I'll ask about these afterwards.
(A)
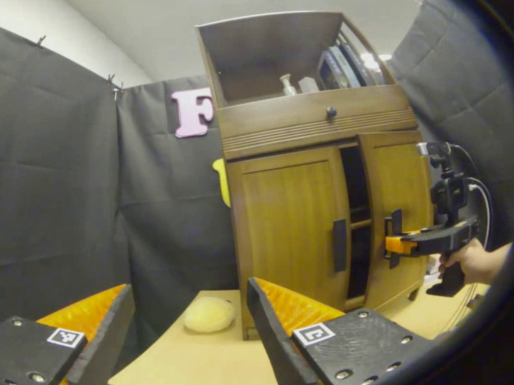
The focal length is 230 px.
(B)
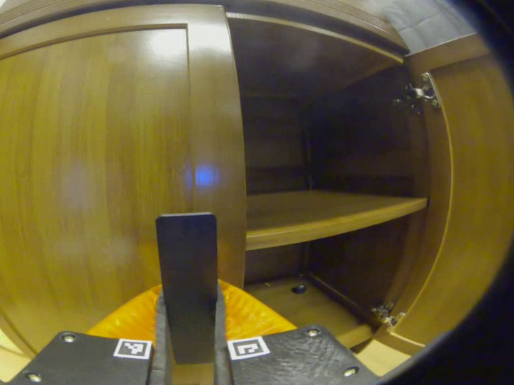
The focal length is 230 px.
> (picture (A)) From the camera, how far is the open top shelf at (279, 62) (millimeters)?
895 millimetres.
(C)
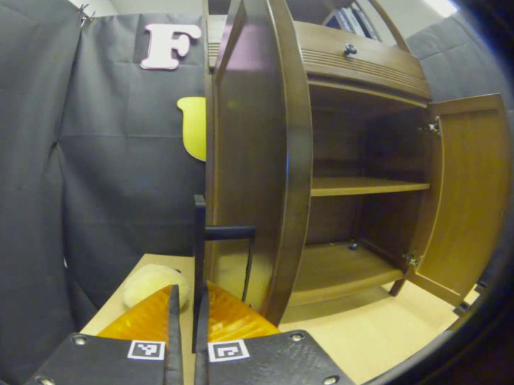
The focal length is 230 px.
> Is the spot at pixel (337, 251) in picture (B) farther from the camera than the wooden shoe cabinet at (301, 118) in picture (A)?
No.
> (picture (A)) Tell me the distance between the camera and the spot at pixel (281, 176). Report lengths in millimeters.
561 millimetres.
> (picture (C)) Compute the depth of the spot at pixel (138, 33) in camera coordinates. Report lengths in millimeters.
722 millimetres.
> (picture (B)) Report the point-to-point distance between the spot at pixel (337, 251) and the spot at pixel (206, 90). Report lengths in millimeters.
470 millimetres.
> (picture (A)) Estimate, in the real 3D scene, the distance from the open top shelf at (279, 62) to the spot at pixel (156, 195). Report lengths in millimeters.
963 millimetres.
